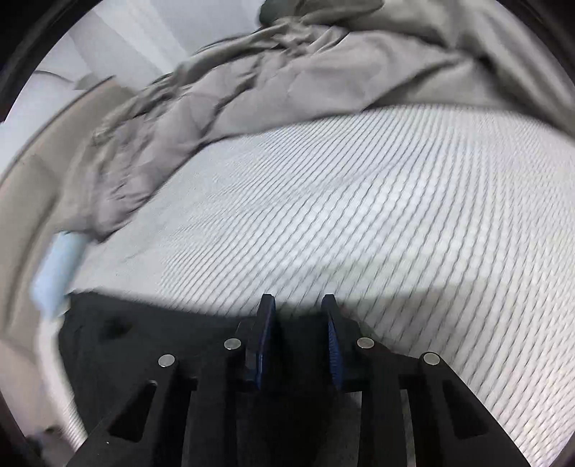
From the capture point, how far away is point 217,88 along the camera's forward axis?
0.355m

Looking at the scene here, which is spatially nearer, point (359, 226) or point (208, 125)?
point (359, 226)

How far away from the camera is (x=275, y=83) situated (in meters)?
0.311

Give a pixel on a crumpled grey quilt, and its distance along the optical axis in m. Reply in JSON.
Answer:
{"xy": [287, 79], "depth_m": 0.297}

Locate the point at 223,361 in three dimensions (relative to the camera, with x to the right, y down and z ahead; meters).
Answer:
(-0.024, 0.039, 0.066)

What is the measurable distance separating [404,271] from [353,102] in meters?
0.265

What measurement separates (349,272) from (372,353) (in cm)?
6.7

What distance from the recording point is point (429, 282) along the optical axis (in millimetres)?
108

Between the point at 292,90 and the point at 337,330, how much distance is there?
1.185 feet

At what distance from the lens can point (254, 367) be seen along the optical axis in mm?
67

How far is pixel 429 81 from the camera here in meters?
0.196

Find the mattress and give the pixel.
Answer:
[359,215]

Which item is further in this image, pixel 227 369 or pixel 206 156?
pixel 206 156

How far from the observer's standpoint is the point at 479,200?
4.65 inches

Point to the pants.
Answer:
[143,359]

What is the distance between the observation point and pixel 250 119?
349mm

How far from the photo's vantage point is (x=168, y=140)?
393mm

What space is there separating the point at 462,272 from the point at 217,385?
0.438ft

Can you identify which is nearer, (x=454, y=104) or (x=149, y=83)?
(x=454, y=104)

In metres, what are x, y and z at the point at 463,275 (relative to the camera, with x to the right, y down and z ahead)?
(0.099, 0.017, 0.100)
